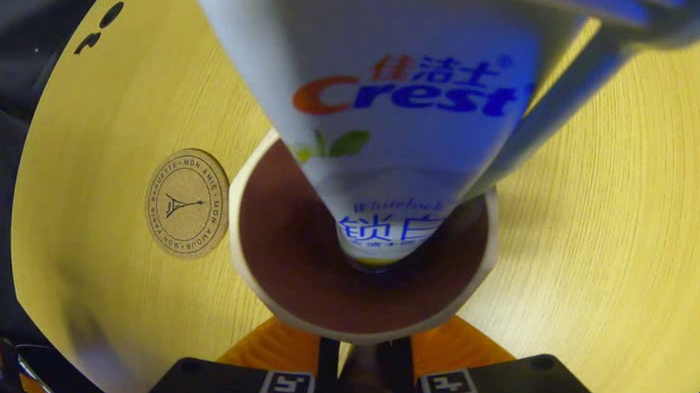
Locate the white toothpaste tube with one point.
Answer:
(380, 78)

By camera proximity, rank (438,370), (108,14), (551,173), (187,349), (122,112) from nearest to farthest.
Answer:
(438,370)
(551,173)
(187,349)
(122,112)
(108,14)

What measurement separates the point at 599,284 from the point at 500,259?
0.078 m

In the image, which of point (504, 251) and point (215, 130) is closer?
point (504, 251)

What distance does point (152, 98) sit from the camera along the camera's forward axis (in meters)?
0.257

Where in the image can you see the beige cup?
(264, 278)

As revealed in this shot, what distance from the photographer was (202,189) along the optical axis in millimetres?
231

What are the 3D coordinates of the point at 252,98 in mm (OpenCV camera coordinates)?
(-75, -83, 227)

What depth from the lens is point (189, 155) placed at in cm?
23.7

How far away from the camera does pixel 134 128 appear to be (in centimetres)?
26.0

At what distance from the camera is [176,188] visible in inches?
9.39

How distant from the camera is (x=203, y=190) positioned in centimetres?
23.1

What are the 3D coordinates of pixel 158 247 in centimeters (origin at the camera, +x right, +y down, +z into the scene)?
(-16.3, 5.6, 24.1)

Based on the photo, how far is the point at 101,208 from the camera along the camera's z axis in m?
0.265

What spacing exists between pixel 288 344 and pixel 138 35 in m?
0.399

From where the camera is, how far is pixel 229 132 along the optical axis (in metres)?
0.230

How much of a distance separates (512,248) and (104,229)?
1.180 feet

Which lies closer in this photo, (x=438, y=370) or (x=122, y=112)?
(x=438, y=370)

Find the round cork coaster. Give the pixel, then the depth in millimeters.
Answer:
(186, 203), 234 millimeters

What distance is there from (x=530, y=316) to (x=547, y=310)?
0.012 m
